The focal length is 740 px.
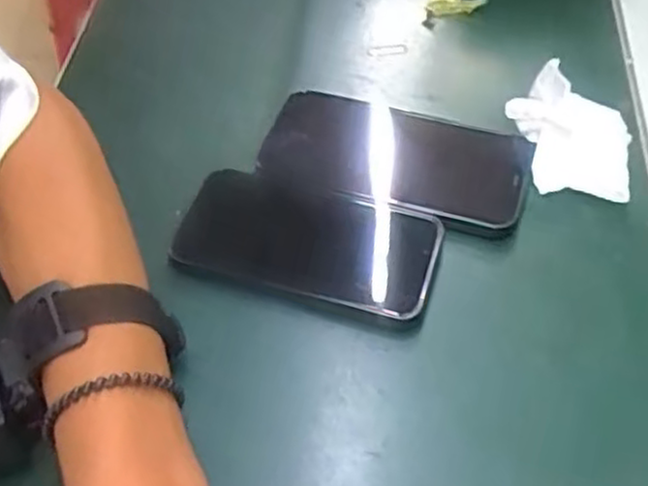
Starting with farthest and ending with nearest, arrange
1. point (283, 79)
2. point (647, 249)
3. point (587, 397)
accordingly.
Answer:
point (283, 79), point (647, 249), point (587, 397)

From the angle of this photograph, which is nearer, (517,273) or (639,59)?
(517,273)

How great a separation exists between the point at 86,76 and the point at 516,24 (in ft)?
1.02

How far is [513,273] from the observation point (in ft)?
1.39

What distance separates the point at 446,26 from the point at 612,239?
0.21 meters

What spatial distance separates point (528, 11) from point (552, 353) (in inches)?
10.92

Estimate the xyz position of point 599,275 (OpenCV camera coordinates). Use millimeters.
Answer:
(154, 18, 420)

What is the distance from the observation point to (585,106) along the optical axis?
453mm

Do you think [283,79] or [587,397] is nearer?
[587,397]

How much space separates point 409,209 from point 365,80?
0.416 ft

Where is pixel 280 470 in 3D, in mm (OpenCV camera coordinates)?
(-21, 108, 353)

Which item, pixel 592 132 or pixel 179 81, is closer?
pixel 592 132

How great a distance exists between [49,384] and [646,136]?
0.39m

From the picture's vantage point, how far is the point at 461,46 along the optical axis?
0.54m

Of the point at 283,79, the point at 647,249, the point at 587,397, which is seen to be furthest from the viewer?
the point at 283,79

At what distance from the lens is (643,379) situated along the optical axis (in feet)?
1.26

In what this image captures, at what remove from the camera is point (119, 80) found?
0.53 meters

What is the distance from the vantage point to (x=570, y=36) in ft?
1.75

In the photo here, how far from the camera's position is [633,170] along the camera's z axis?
455 millimetres

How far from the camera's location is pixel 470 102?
496 mm

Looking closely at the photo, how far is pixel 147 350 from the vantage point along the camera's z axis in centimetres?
35.0

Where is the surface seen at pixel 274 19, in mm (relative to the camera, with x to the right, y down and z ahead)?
(-37, -168, 559)

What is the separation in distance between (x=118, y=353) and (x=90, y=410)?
0.04 metres
